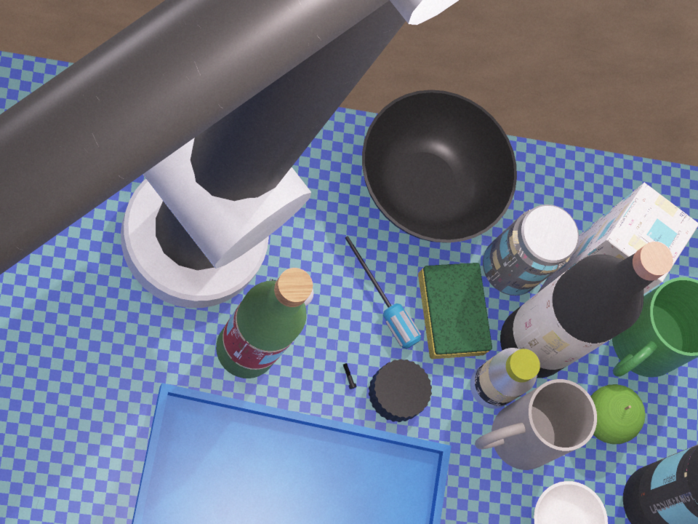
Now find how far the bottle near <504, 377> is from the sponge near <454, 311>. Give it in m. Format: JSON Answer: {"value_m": 0.10}
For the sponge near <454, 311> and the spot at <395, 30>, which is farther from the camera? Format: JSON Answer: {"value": "sponge near <454, 311>"}
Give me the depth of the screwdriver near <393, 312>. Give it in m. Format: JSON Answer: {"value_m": 1.63}
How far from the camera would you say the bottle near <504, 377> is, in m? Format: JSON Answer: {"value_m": 1.57}
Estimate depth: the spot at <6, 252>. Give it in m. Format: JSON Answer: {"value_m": 1.01}
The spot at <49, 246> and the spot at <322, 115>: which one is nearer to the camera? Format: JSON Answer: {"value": "spot at <322, 115>"}
